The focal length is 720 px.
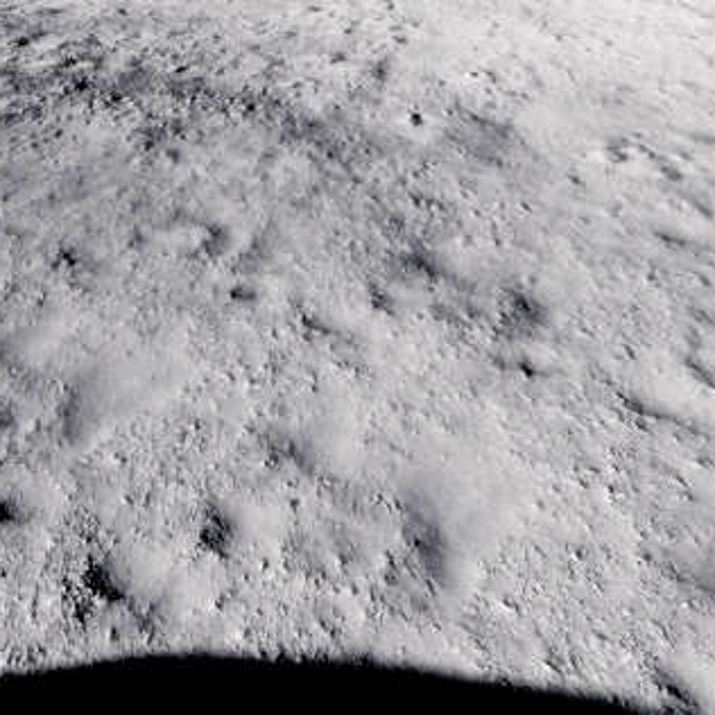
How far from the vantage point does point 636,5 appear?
2191 cm

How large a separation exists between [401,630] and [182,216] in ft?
26.8

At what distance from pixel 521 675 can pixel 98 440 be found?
4.77 metres

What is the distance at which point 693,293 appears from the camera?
9.97 m

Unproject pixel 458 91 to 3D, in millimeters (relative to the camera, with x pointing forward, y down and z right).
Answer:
(17374, -6615, 2517)

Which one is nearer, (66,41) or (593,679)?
(593,679)

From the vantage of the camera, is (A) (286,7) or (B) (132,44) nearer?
(B) (132,44)

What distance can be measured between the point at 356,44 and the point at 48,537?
1975 centimetres

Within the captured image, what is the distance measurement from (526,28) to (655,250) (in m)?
14.0

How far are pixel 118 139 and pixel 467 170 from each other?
7362 millimetres

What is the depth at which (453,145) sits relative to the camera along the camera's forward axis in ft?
47.3

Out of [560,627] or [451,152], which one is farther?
[451,152]

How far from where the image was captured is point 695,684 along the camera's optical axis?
19.1ft

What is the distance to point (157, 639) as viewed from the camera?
243 inches

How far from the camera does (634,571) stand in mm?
6620

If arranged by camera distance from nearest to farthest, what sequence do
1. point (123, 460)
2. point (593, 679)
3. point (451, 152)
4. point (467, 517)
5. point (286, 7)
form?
point (593, 679)
point (467, 517)
point (123, 460)
point (451, 152)
point (286, 7)

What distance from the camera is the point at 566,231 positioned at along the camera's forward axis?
1143cm

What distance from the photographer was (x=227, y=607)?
639 centimetres

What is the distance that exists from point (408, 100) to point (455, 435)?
11.4 meters

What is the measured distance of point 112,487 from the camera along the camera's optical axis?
738 centimetres

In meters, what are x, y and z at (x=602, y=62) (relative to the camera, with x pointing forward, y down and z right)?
(18.22, -7.75, 6.45)

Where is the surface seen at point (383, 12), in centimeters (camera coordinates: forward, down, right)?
(2665, -1327, 103)

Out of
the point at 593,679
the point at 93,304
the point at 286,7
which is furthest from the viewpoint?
the point at 286,7
